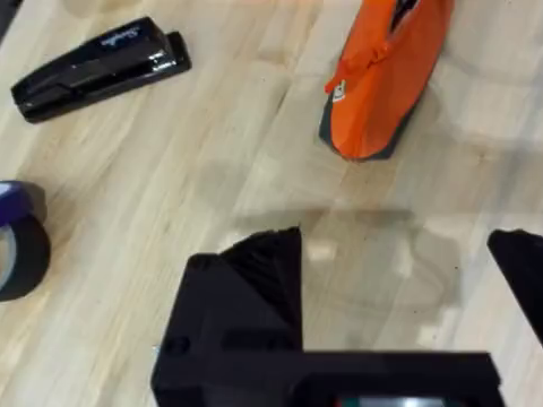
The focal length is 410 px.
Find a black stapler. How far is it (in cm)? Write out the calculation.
Position in the image: (102, 68)
Endpoints: (12, 97), (181, 38)
Size in the image = sqrt((181 - 12)^2 + (97 - 38)^2) = 179 px
True size ≈ 17.5 cm
Depth = focal length * true size / size in the image = 410 * 17.5 / 179 = 40.1 cm
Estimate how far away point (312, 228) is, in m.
0.412
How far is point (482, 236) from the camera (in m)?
0.403
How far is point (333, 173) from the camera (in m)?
0.418
